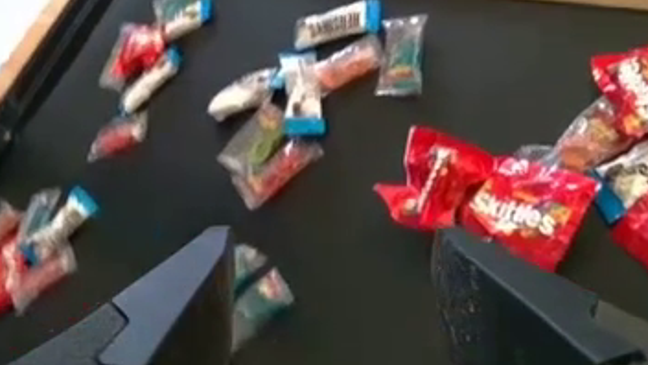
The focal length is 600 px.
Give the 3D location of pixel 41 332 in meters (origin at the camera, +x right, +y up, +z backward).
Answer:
(-0.270, -0.143, -0.556)

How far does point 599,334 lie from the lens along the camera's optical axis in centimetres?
6.8

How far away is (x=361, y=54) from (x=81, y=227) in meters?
0.332

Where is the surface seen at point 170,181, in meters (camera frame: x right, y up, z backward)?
(-0.147, 0.001, -0.560)

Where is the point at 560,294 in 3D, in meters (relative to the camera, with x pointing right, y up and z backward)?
(0.030, -0.014, -0.079)

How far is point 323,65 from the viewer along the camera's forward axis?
513 millimetres

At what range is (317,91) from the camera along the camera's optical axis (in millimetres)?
504

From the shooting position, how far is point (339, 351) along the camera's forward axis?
0.406 metres

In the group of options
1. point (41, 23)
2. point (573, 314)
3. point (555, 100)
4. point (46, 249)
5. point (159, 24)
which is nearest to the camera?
point (573, 314)

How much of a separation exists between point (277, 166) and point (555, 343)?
432 millimetres

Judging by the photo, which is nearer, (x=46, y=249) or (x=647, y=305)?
(x=647, y=305)

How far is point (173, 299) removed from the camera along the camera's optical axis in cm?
7.3

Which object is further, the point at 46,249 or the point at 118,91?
the point at 118,91

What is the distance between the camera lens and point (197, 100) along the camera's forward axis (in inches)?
23.30

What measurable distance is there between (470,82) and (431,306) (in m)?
0.169

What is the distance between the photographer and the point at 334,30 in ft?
1.727

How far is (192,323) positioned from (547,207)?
1.060 feet

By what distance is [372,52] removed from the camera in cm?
49.6

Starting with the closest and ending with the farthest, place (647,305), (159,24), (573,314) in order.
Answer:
(573,314) → (647,305) → (159,24)

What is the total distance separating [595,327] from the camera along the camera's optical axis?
70mm

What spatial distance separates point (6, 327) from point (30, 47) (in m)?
0.411

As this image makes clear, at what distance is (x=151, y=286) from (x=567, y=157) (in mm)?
349
